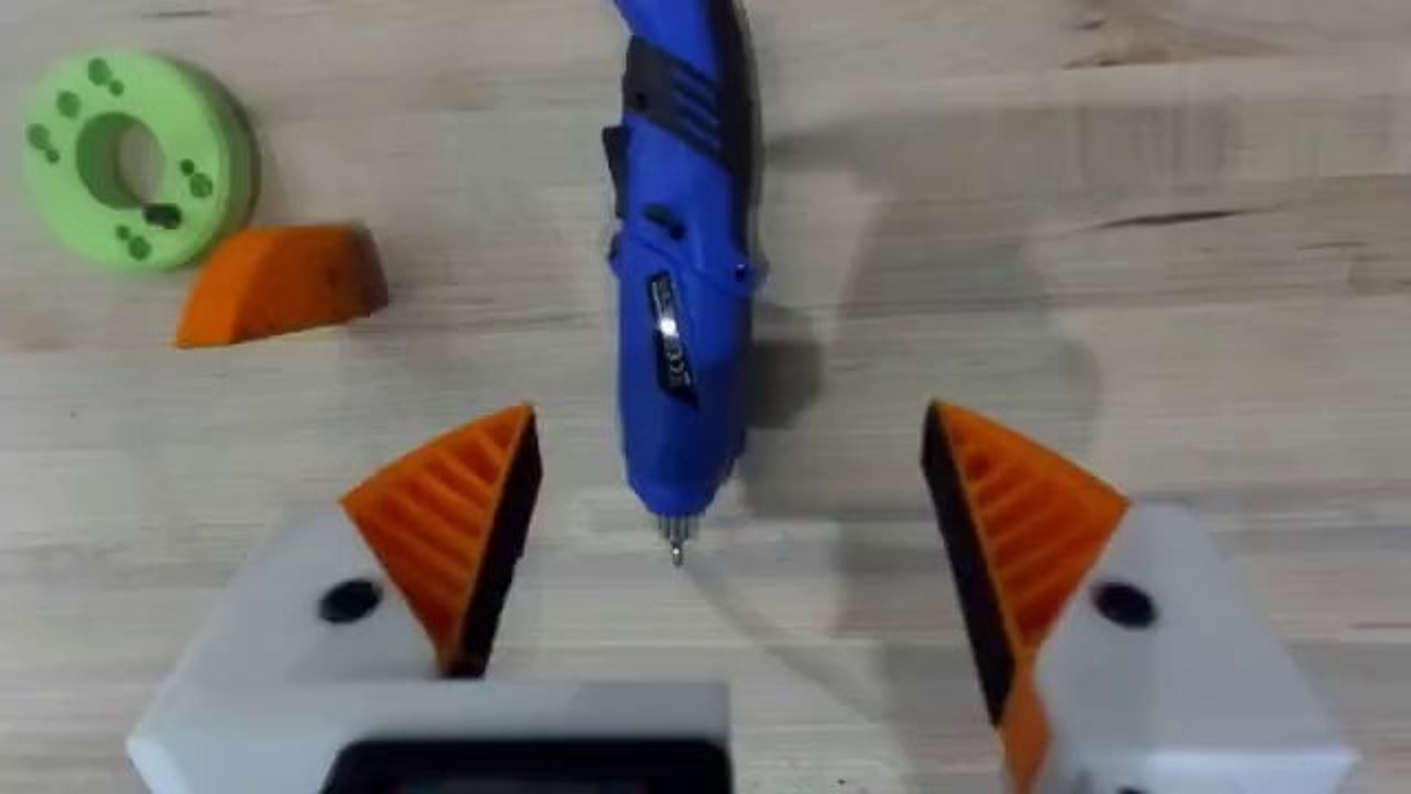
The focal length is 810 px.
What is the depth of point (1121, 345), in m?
0.32
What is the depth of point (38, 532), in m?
0.38
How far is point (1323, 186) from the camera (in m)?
0.31
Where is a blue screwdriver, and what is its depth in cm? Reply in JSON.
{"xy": [677, 144], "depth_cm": 28.7}
